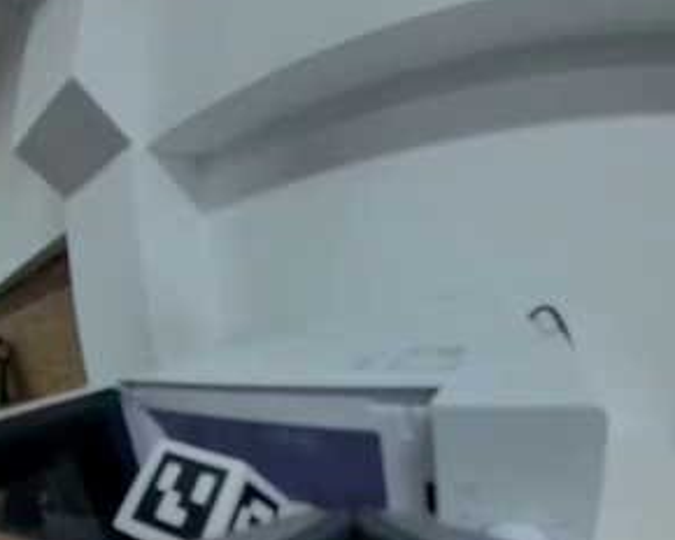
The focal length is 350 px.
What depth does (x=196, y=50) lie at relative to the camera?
0.707m

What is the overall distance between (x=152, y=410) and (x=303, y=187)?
0.560 metres

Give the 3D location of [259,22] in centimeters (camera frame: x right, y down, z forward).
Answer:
(-14.9, -48.5, 63.2)

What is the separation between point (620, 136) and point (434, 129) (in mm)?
328

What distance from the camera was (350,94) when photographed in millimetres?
722

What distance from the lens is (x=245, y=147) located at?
33.27 inches

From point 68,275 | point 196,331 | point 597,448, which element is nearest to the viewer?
point 597,448

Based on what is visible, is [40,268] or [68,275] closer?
[68,275]

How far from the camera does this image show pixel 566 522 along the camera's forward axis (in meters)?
0.115

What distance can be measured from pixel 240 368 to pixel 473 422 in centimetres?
23.2

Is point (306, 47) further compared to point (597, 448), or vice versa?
point (306, 47)

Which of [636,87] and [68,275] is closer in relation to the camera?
[636,87]

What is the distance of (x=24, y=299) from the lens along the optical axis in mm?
1632

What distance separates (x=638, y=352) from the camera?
18.48 inches

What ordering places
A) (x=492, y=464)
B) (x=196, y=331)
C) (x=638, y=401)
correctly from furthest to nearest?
(x=196, y=331) > (x=638, y=401) > (x=492, y=464)

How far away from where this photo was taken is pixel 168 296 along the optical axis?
0.771 metres

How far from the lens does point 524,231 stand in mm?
569

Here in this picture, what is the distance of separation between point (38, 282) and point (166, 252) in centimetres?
134.4

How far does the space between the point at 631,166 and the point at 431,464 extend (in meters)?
0.612

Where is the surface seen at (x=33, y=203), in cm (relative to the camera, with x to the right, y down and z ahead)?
(-124.1, -32.8, 122.2)

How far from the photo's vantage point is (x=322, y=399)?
0.214 metres

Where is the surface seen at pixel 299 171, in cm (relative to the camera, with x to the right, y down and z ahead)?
(-8.4, -21.8, 77.5)

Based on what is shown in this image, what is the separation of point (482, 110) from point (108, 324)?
965 millimetres
